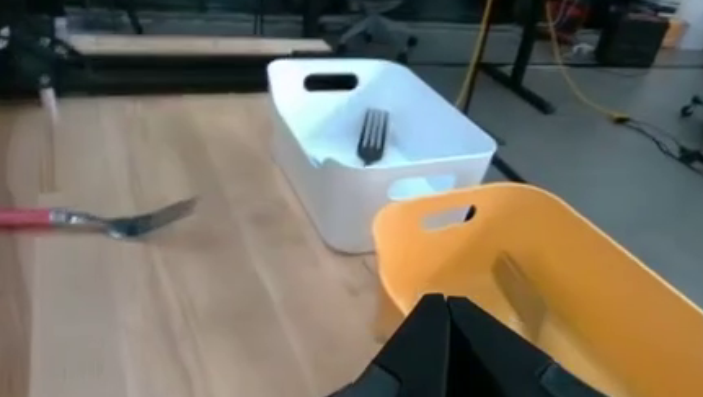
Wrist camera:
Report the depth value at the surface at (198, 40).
29.0 inches.
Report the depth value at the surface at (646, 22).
153.1 inches.
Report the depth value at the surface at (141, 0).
138.6 inches.
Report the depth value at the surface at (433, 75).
131.1 inches.
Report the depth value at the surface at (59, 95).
21.8 inches.
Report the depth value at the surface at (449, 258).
14.4 inches.
